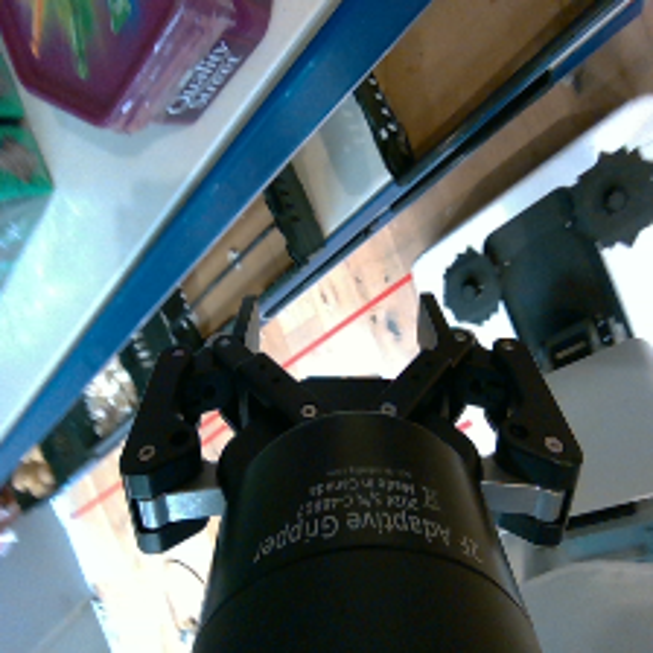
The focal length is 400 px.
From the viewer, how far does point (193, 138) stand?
0.832ft

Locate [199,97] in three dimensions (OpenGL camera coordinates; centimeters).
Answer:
(-7.1, 9.7, -22.8)

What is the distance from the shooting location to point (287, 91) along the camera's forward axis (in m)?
0.23

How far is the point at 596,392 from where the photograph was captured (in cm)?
44.7

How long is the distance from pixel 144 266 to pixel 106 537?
7.407 ft

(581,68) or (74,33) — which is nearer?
(74,33)

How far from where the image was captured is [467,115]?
478 millimetres

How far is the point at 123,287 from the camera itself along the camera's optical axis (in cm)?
32.6

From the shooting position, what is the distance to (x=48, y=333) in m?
0.39

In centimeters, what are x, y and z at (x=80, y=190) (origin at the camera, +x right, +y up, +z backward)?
(-19.7, 8.0, -32.0)

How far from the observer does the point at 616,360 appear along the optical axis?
468 millimetres

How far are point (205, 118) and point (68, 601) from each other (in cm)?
262.9

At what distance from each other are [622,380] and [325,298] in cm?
77.7

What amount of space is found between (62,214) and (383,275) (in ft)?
2.60

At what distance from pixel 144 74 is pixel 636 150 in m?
0.74

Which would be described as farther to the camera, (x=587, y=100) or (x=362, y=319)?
(x=362, y=319)

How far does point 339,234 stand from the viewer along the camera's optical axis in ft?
2.32

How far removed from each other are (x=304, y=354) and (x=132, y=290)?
2.947ft

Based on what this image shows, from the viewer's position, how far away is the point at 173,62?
0.19 metres

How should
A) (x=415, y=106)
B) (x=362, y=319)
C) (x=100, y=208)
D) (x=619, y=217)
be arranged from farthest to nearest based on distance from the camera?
(x=362, y=319) > (x=619, y=217) > (x=415, y=106) > (x=100, y=208)

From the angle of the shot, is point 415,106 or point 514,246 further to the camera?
point 514,246

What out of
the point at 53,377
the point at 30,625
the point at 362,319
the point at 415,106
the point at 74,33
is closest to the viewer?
the point at 74,33

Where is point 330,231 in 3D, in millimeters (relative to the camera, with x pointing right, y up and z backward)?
(14, 120, -703)
